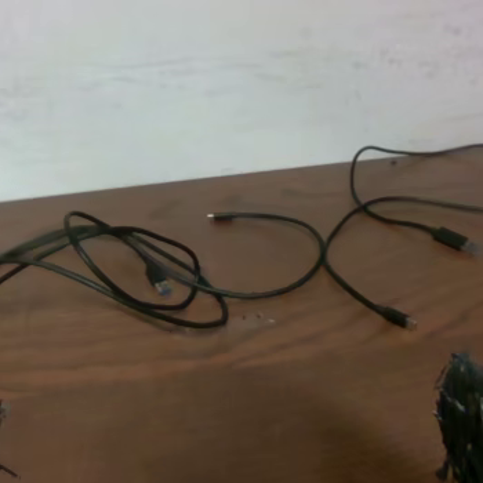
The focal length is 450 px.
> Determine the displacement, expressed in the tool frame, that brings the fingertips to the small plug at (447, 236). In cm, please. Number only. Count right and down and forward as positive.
(23.3, 10.0, 32.8)
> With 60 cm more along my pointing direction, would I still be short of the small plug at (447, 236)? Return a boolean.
false
